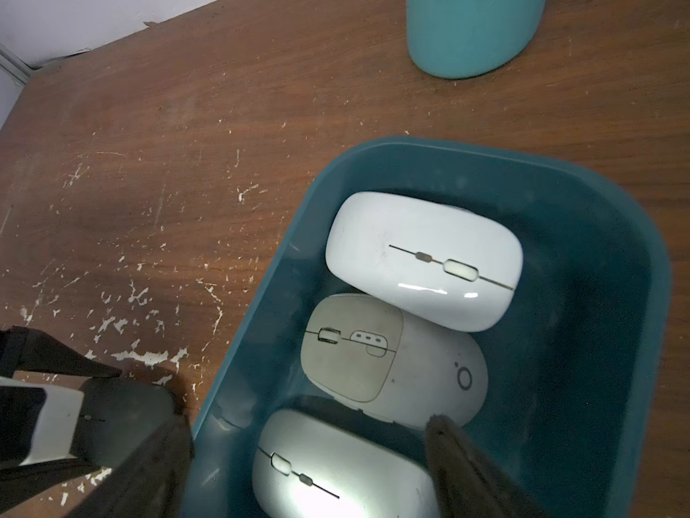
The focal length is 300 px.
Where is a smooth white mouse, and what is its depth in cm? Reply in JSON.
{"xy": [425, 254], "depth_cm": 15.9}
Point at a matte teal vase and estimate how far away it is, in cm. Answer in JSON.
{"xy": [465, 36], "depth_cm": 21.7}
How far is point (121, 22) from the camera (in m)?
0.514
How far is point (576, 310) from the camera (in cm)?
16.4
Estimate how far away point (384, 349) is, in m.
0.164
